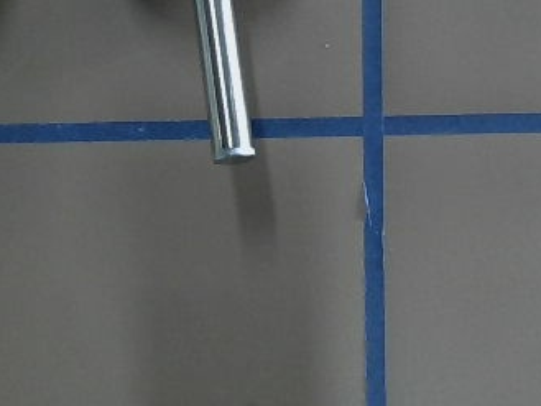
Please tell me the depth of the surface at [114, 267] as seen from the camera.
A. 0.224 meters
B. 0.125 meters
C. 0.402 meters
C. 0.402 meters
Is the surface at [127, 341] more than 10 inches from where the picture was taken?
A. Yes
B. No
A. Yes
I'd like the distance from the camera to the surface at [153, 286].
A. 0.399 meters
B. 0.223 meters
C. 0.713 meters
A. 0.399 meters
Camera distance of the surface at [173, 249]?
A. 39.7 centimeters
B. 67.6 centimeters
A. 39.7 centimeters
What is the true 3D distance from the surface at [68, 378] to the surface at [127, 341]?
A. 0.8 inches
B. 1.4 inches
B. 1.4 inches
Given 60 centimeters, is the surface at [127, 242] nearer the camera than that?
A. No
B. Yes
B. Yes
